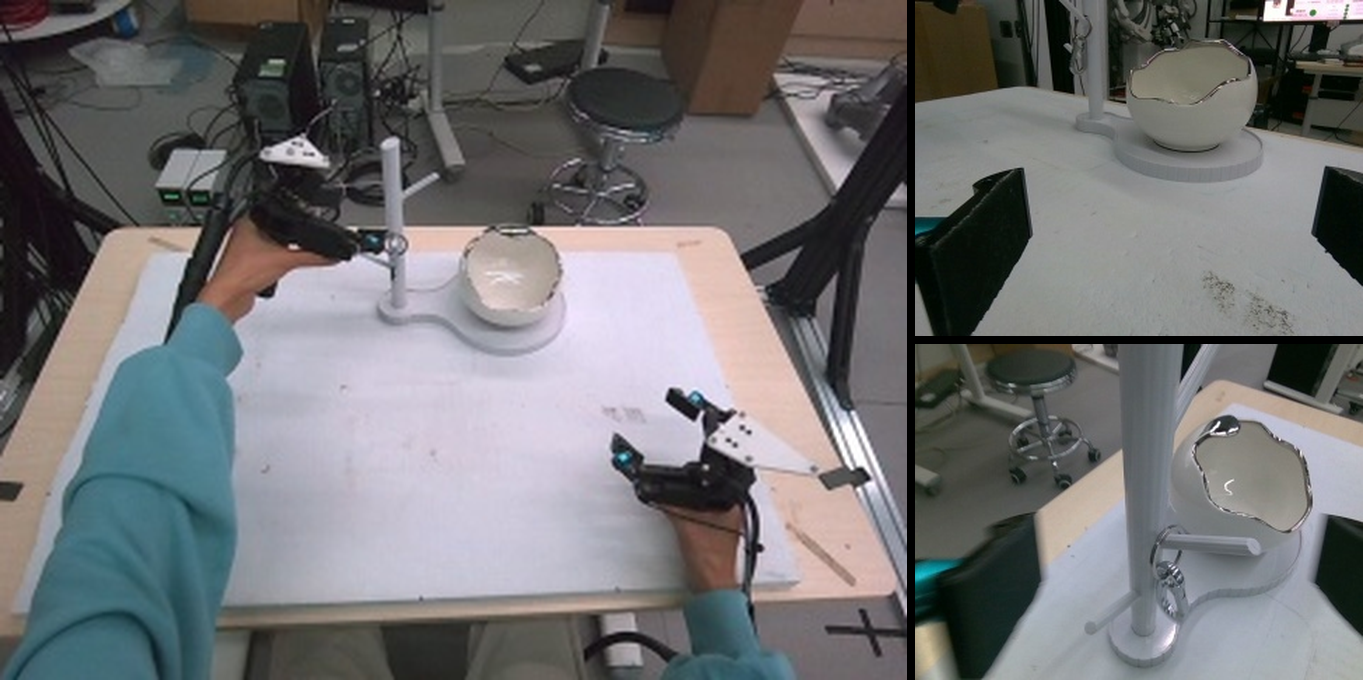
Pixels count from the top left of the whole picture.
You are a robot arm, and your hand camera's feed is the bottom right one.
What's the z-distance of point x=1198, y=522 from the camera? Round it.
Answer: 10 inches or so.
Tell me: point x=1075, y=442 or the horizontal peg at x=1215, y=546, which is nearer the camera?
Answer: Looks like the horizontal peg at x=1215, y=546.
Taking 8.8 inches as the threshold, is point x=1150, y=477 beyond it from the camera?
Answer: Nope.
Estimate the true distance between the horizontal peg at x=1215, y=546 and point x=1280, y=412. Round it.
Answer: It comes to 20 inches.
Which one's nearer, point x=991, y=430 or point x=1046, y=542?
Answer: Point x=1046, y=542 is nearer the lens.
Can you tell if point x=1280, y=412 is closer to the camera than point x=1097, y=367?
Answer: Yep.
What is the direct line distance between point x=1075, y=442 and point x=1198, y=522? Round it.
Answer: Roughly 54 inches.
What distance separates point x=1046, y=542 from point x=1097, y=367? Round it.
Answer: Estimated: 86 inches.
